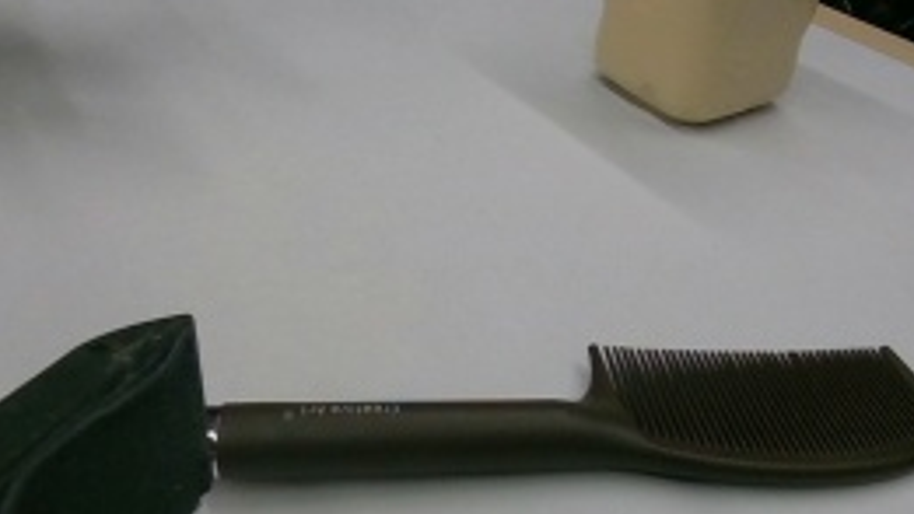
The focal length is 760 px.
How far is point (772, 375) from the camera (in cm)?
23.6
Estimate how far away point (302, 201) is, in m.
0.30
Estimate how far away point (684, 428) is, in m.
0.21
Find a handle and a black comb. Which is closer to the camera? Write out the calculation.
Handle: at (285, 442), depth ≈ 18.6 cm
Black comb: at (740, 417), depth ≈ 21.9 cm
Compare the depths: 18.6 < 21.9
Closer: handle
